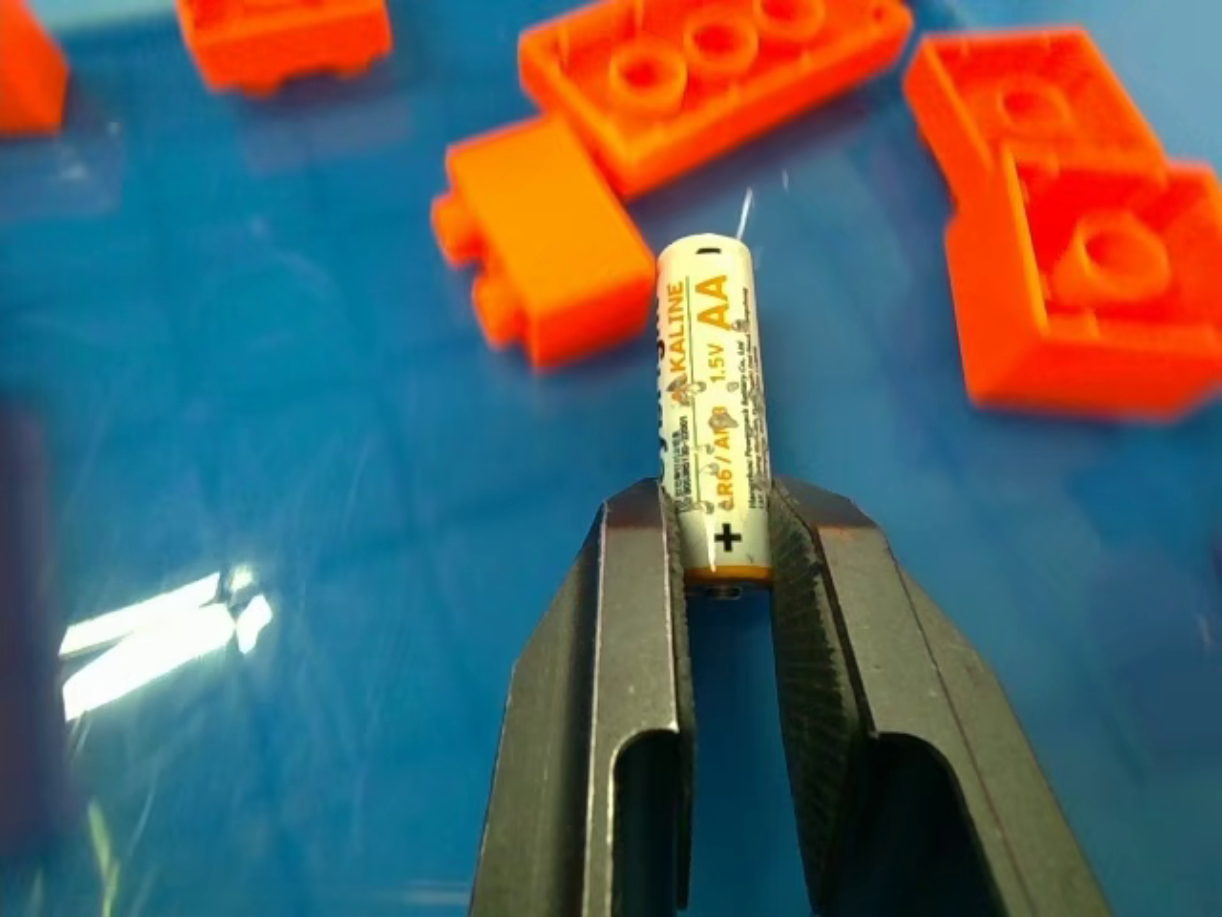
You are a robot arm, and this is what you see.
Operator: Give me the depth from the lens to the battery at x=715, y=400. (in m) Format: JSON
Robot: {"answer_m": 0.101}
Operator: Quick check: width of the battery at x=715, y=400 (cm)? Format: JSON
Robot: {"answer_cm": 1.4}
